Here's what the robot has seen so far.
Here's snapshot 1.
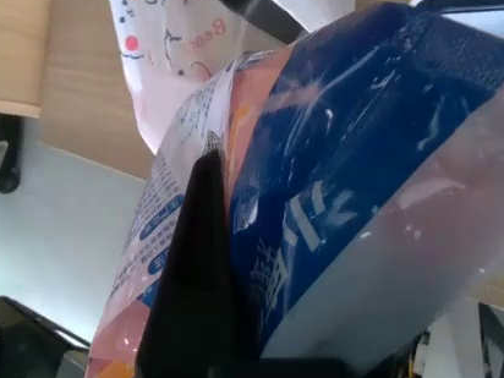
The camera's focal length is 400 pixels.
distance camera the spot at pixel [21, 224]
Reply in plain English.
About 1.999 m from the camera.
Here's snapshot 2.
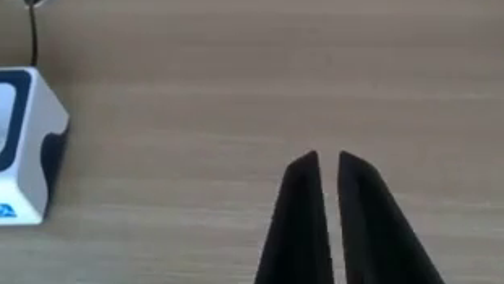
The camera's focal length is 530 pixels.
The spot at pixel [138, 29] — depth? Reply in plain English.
It's roughly 0.564 m from the lens.
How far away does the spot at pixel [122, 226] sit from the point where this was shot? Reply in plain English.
Around 0.427 m.
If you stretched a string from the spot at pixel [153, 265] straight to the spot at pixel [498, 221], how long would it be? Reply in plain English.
They're about 0.274 m apart.
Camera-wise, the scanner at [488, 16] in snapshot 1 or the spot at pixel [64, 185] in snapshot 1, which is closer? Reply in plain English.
The scanner at [488, 16] in snapshot 1 is nearer the lens.
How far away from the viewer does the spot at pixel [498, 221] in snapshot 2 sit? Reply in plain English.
It's 0.408 m away.
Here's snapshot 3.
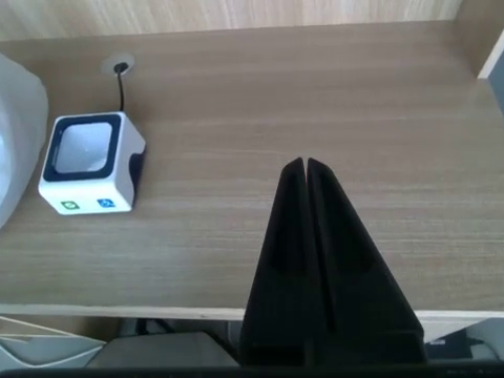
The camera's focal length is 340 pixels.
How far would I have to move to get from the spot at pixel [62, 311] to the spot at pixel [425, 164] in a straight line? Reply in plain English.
Somewhere around 0.477 m.
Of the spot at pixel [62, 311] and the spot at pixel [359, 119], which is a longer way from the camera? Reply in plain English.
the spot at pixel [359, 119]
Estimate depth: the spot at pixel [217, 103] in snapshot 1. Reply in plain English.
It's roughly 0.112 m from the lens.
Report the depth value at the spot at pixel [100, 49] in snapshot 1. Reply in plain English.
Roughly 0.581 m from the viewpoint.
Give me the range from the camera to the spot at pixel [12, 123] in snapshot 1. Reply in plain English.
The depth is 1.854 m.
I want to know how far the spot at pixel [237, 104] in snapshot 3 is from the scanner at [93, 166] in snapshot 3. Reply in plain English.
Around 0.223 m.
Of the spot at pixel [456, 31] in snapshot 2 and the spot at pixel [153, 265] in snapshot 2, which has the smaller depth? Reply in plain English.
The spot at pixel [153, 265] in snapshot 2, by the look of it.
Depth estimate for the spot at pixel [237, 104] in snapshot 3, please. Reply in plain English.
Looks like 0.526 m.
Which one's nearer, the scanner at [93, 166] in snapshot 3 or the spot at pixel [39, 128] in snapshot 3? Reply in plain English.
The scanner at [93, 166] in snapshot 3 is in front.
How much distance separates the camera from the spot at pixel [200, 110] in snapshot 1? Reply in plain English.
Approximately 0.122 m.
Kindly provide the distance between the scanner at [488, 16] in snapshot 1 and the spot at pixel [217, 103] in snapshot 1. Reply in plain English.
~0.252 m
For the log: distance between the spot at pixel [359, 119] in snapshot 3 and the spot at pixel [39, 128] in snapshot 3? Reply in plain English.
Roughly 0.464 m in a straight line.
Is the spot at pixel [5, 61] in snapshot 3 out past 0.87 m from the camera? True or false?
false
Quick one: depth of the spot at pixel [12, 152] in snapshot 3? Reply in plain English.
The depth is 0.427 m.
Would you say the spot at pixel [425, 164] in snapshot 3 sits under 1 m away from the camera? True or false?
true
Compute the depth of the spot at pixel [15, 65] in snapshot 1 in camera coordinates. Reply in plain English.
Roughly 0.636 m.
